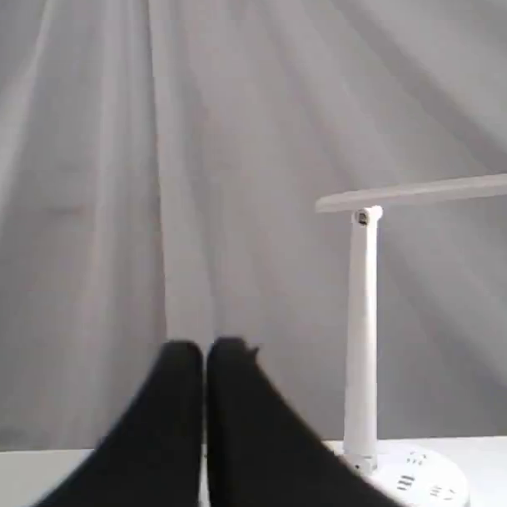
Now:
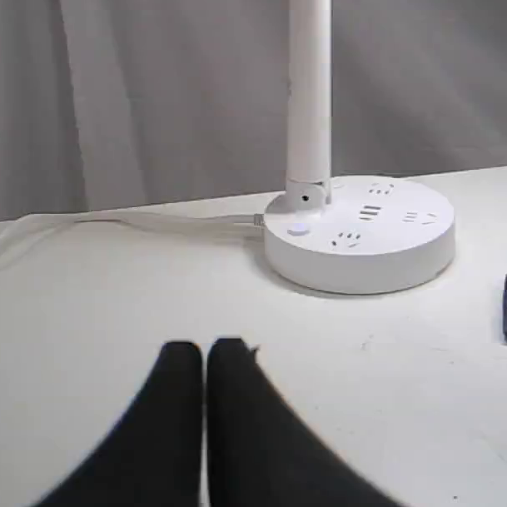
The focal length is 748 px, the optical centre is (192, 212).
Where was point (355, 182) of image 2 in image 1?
[398, 449]
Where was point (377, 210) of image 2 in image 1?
[411, 480]
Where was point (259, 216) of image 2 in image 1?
hidden
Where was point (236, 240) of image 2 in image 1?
hidden
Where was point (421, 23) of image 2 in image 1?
[468, 252]
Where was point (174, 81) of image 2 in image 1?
[251, 290]
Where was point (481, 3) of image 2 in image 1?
out of view
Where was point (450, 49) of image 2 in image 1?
[495, 275]
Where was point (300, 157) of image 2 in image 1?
[353, 437]
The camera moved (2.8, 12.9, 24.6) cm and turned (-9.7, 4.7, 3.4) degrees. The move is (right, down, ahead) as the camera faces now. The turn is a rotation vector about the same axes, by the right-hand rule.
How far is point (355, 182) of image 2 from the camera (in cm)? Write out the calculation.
Same point in image 1: (398, 449)
Lens distortion: small
With the camera's turn undone = (398, 449) rotated by (9.7, -4.7, -3.4) degrees = (336, 302)
Parallax in y = 302 - 182 = 120 px
Pixels from centre = 302 - 212 = 90 px
Depth = (focal length * move down - pixels from centre * move ahead) / parallax = (748 * 12.9 - 90 * 24.6) / 120 = (9649.2 - 2214) / 120 = 7435.2 / 120 = 62.0 cm
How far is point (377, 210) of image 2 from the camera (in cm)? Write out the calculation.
Same point in image 1: (411, 480)
Lens distortion: small
With the camera's turn undone = (411, 480) rotated by (9.7, -4.7, -3.4) degrees = (349, 330)
Parallax in y = 330 - 210 = 120 px
Pixels from centre = 330 - 212 = 118 px
Depth = (focal length * move down - pixels from centre * move ahead) / parallax = (748 * 12.9 - 118 * 24.6) / 120 = (9649.2 - 2902.8) / 120 = 6746.4 / 120 = 56.2 cm
